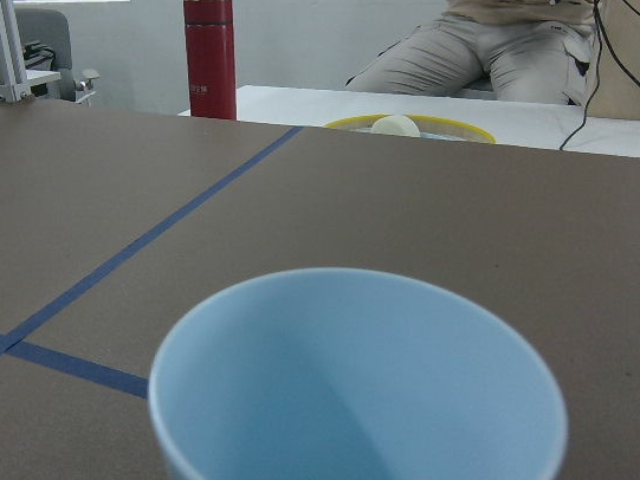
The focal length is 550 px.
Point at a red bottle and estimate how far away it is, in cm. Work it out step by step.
Position in the image: (208, 56)
Endpoints: (186, 60), (235, 58)
Apparent span = sqrt((235 - 186)^2 + (60 - 58)^2) = 49 px
Real span ≈ 6.4 cm
Depth = focal length * real span / apparent span = 550 * 6.4 / 49 = 71.8 cm
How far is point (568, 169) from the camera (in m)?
0.447
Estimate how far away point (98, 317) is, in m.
0.277
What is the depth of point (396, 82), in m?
1.378
